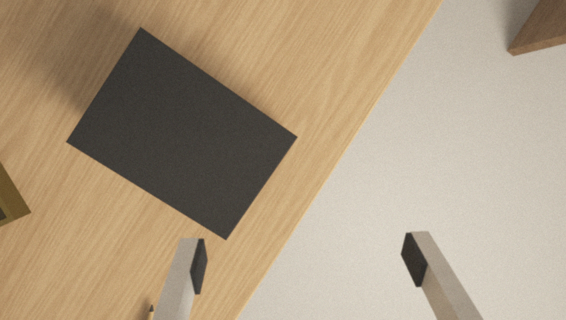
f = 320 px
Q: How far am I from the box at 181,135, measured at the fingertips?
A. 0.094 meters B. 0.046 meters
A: A. 0.094 meters
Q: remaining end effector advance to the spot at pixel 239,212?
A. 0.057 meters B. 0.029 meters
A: A. 0.057 meters
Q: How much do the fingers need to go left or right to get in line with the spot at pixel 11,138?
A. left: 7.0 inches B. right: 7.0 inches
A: A. left: 7.0 inches
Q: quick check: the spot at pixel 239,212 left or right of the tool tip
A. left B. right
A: A. left
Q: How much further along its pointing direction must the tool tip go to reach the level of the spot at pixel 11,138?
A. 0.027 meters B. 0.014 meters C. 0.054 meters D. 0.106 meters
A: D. 0.106 meters
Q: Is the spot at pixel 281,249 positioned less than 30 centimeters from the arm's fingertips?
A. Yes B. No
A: A. Yes
